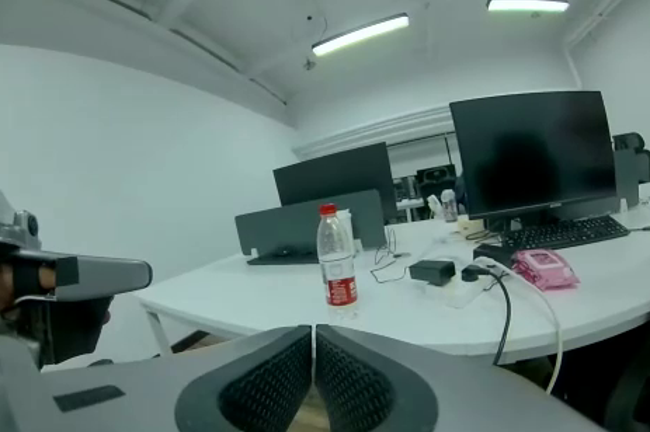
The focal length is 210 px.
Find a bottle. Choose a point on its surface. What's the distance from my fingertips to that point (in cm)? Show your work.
Where the fingertips would meet: at (305, 322), depth ≈ 10.7 cm
Bottle: at (336, 261), depth ≈ 37.7 cm
Forward = object depth − fingertip depth = 37.7 − 10.7 = 27.0 cm
Right of the fingertips ≈ 3.8 cm
Down from the fingertips ≈ 1.8 cm
Distance = √(forward² + right² + down²) = √(27.0² + 3.8² + 1.8²) = 27.3 cm
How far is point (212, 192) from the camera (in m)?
1.918
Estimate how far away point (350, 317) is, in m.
0.391
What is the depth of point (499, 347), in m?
0.222
